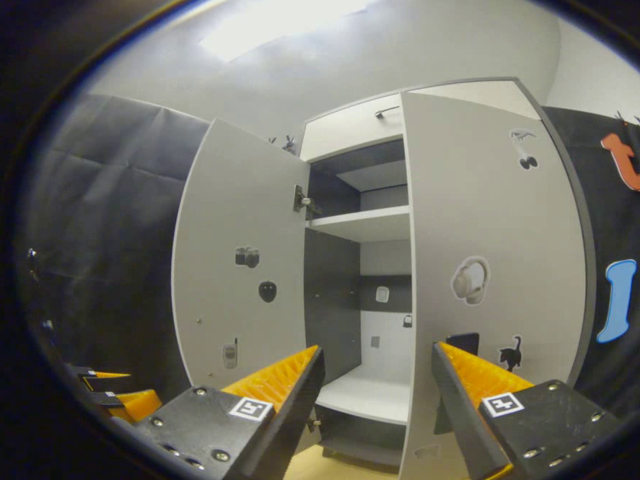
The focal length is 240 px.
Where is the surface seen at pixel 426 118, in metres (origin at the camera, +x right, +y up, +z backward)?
(0.126, 0.182, -0.238)

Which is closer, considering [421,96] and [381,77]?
[421,96]

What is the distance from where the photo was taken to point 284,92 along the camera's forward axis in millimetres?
1175

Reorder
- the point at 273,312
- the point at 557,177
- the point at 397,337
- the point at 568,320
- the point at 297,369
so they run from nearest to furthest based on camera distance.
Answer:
the point at 297,369, the point at 568,320, the point at 557,177, the point at 273,312, the point at 397,337

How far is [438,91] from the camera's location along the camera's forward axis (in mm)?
347

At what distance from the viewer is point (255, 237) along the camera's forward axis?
378 mm

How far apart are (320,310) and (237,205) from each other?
1.031 ft

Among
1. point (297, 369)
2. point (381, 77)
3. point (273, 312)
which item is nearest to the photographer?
point (297, 369)

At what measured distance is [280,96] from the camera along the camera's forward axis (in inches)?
46.04

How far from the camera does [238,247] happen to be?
0.35 meters

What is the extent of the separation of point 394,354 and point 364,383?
14.7 centimetres

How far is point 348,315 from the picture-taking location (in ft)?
1.99

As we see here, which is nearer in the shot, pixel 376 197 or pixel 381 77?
pixel 376 197

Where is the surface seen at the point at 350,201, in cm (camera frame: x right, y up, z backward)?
(8.4, 12.7, -65.4)

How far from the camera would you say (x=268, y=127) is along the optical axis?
1.16 m

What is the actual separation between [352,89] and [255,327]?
1.40 m

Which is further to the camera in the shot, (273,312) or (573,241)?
(273,312)

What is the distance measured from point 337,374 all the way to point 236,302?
15.63 inches

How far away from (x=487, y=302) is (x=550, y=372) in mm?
180

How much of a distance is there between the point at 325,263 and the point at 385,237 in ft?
0.61

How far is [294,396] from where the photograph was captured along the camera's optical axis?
0.09 meters

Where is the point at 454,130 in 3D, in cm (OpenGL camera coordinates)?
(16.1, 16.5, -23.0)

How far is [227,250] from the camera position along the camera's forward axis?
334mm
